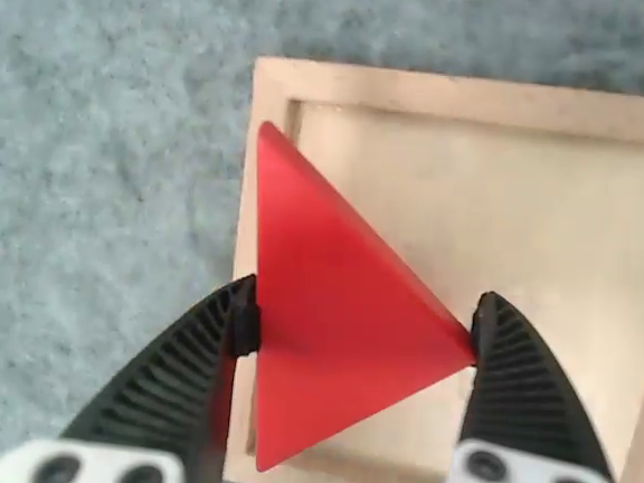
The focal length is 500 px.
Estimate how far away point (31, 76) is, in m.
0.153
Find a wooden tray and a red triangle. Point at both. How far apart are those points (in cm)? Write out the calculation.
Wooden tray: at (523, 191), depth: about 12.9 cm
Red triangle: at (357, 337), depth: about 11.1 cm
Difference in the image plane: about 5.5 cm
Depth difference = 12.9 - 11.1 = 1.8 cm
Straight-line distance = sqrt(difference in the image plane^2 + depth difference^2) = sqrt(5.5^2 + 1.8^2) = 5.8 cm
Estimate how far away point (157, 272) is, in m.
0.155
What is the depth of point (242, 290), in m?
0.113
